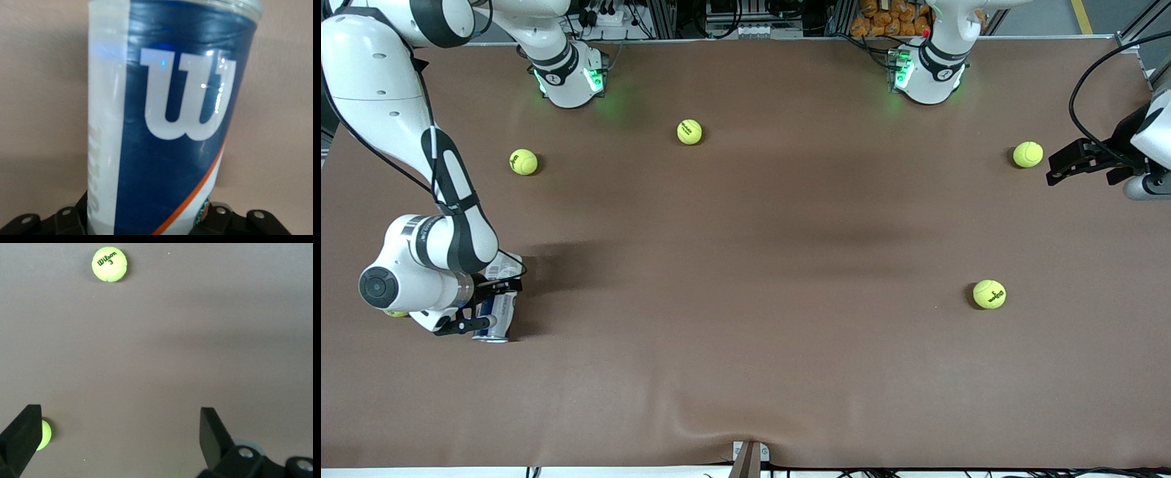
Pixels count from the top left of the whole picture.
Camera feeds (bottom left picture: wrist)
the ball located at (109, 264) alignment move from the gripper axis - 2 in left / 5 in up
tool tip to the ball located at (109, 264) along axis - 14 in
